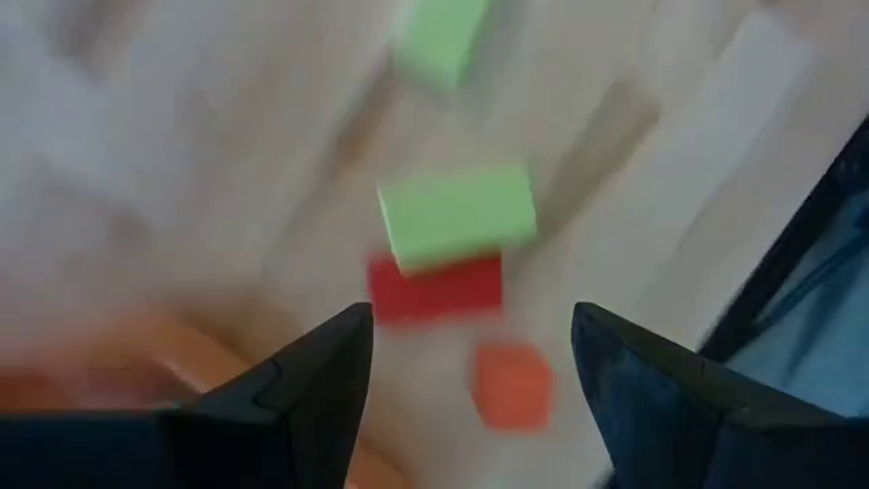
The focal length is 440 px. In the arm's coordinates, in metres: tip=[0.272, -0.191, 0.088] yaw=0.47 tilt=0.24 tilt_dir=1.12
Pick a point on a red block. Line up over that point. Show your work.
Red block: at (435, 288)
Going straight down, the gripper lands at: (428, 259)
Offset right in the image ≈ 0.005 m
Offset up in the image ≈ -0.017 m
Image right, in the arm's axes = (cos(yaw), sin(yaw)) = (cos(0.47), sin(0.47)) = (0.892, 0.453)
Image up, in the arm's axes = (-sin(yaw), cos(yaw)) = (-0.453, 0.892)
Move = offset right · image right + offset up · image up = 0.005 · (0.892, 0.453) + (-0.017) · (-0.453, 0.892) = (0.012, -0.013) m
Target = tip + move = (0.272, -0.191) + (0.012, -0.013) = (0.284, -0.204) m
Length of the move = √(0.012² + (-0.013)²) = 0.018 m
Already lined up (within 0.02 m)? 0.018 < 0.02, so yes
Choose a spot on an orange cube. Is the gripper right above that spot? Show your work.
Orange cube: at (513, 385)
Going straight down, the gripper lands at: (428, 259)
Offset right in the image ≈ 0.038 m
Offset up in the image ≈ -0.060 m
Image right, in the arm's axes = (cos(yaw), sin(yaw)) = (cos(0.47), sin(0.47)) = (0.892, 0.453)
Image up, in the arm's axes = (-sin(yaw), cos(yaw)) = (-0.453, 0.892)
Move = offset right · image right + offset up · image up = 0.038 · (0.892, 0.453) + (-0.060) · (-0.453, 0.892) = (0.061, -0.036) m
Target = tip + move = (0.272, -0.191) + (0.061, -0.036) = (0.333, -0.227) m
Length of the move = √(0.061² + (-0.036)²) = 0.071 m
Lined up (within 0.02 m)? 0.071 ≥ 0.02, so no
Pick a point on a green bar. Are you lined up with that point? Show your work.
Green bar: at (455, 215)
Going straight down, the gripper lands at: (428, 259)
Offset right in the image ≈ 0.010 m
Offset up in the image ≈ 0.018 m
Image right, in the arm's axes = (cos(yaw), sin(yaw)) = (cos(0.47), sin(0.47)) = (0.892, 0.453)
Image up, in the arm's axes = (-sin(yaw), cos(yaw)) = (-0.453, 0.892)
Move = offset right · image right + offset up · image up = 0.010 · (0.892, 0.453) + 0.018 · (-0.453, 0.892) = (0.001, 0.021) m
Target = tip + move = (0.272, -0.191) + (0.001, 0.021) = (0.273, -0.170) m
Length of the move = √(0.001² + 0.021²) = 0.021 m
Lined up (within 0.02 m)? 0.021 ≥ 0.02, so no
